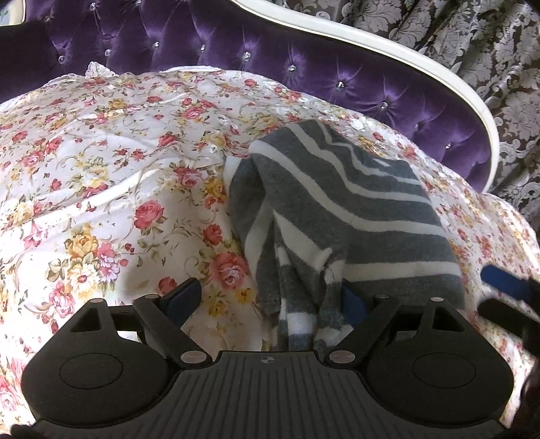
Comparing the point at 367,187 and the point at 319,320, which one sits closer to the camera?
the point at 319,320

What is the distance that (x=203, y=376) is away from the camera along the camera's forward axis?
0.175 ft

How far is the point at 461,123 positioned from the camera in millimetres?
382

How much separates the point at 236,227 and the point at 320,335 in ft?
0.295

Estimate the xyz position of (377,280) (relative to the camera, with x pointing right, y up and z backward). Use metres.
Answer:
(0.071, -0.034, -0.146)

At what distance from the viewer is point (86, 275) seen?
13.0cm

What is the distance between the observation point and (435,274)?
0.150 m

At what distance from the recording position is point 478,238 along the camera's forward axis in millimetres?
300

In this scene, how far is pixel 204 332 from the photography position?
0.131 m

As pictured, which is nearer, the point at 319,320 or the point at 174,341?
the point at 174,341

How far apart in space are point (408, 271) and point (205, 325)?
0.135m

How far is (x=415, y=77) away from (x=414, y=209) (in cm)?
36.3

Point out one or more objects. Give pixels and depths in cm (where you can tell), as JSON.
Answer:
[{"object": "patterned curtain", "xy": [489, 51]}, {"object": "floral sheet", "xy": [101, 169], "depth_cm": 18.4}]

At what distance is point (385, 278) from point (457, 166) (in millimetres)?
497

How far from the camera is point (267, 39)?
0.373 metres

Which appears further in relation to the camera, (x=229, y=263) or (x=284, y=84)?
(x=284, y=84)

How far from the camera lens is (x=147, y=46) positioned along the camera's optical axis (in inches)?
14.01

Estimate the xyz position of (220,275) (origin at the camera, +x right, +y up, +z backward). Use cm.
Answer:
(-2.8, -3.0, -15.3)
